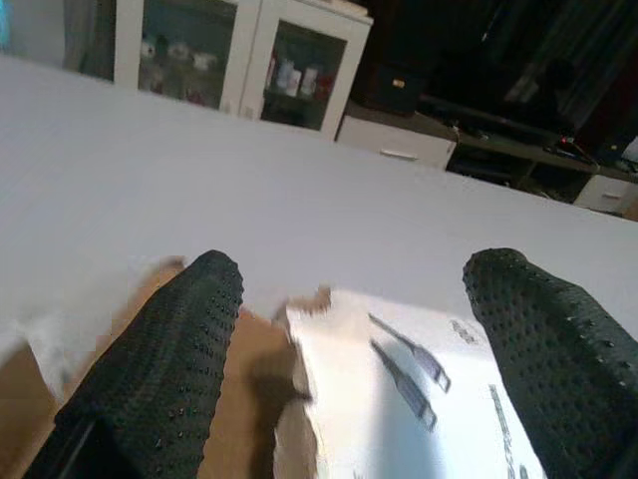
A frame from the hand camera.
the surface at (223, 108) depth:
1.10 meters
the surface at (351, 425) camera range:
0.12 meters
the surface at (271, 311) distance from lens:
0.23 meters
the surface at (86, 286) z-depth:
0.20 meters
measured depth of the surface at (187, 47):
1.02 meters
